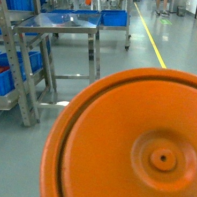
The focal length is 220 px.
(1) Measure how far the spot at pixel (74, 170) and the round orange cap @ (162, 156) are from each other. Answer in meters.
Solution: My estimate is 0.035m.
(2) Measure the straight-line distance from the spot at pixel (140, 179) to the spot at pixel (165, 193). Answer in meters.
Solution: I'd say 0.011m.
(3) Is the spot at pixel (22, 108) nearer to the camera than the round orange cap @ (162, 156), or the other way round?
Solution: I'd say the round orange cap @ (162, 156).
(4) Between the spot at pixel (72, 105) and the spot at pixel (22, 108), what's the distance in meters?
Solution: roughly 1.690m
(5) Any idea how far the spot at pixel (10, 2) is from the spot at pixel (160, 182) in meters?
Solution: About 1.864m apart.
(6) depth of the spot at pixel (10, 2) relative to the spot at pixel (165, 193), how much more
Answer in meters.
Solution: The spot at pixel (10, 2) sits 1.569m further back.
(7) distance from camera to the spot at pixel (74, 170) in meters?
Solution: 0.081m from the camera.
